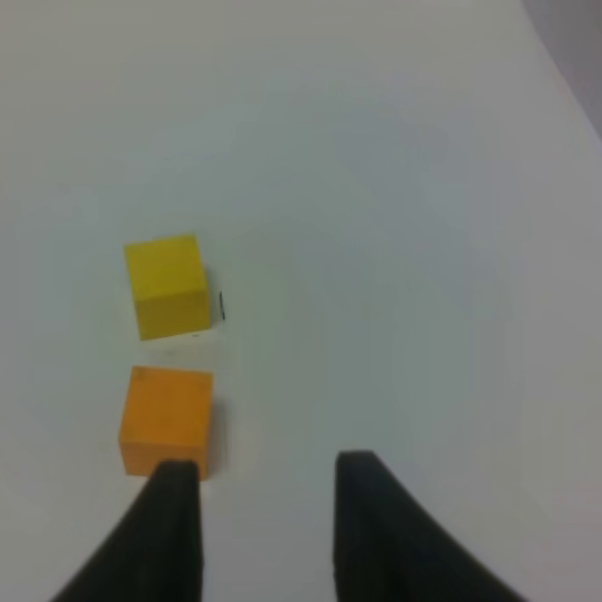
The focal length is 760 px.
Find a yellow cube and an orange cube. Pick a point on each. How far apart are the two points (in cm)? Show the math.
Yellow cube: pixel (166, 286), depth: about 40.8 cm
Orange cube: pixel (166, 420), depth: about 36.2 cm
Difference in the image plane: about 6.5 cm
Depth difference = 40.8 - 36.2 = 4.6 cm
Total distance = sqrt(difference in the image plane^2 + depth difference^2) = sqrt(6.5^2 + 4.6^2) = 8.0 cm
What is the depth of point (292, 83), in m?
0.585
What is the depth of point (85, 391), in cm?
41.1
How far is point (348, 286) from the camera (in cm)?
46.0
